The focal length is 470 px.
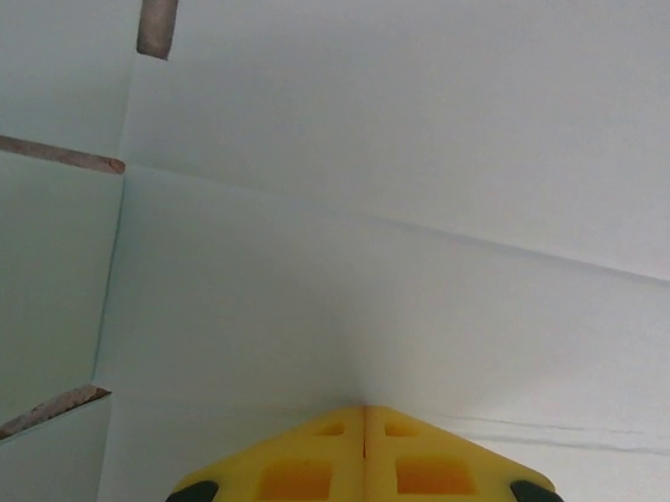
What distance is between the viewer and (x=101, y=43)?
0.257 feet

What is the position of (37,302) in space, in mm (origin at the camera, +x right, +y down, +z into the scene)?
(-49, 9, 79)

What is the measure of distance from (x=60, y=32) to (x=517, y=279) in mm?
95

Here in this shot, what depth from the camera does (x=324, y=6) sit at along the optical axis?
0.083 m

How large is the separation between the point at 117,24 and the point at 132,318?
50 mm

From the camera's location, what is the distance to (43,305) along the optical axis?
80 mm

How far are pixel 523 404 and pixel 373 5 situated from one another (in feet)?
0.289

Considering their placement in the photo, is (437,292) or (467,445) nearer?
(467,445)

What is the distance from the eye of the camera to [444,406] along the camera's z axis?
99 mm

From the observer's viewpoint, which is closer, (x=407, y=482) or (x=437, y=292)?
(x=407, y=482)

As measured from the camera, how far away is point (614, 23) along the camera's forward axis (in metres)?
0.094

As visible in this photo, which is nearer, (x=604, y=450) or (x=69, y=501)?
(x=69, y=501)

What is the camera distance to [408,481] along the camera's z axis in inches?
2.77

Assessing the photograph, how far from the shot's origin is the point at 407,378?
9.6cm

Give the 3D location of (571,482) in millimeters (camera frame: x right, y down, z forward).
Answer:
(57, 56, 108)

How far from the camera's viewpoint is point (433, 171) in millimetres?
91

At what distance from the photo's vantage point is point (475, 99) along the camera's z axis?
91 mm

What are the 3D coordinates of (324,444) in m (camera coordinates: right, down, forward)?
(-0.002, 0.031, 0.074)

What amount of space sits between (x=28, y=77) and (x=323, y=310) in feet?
0.207

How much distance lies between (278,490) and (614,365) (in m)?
0.083
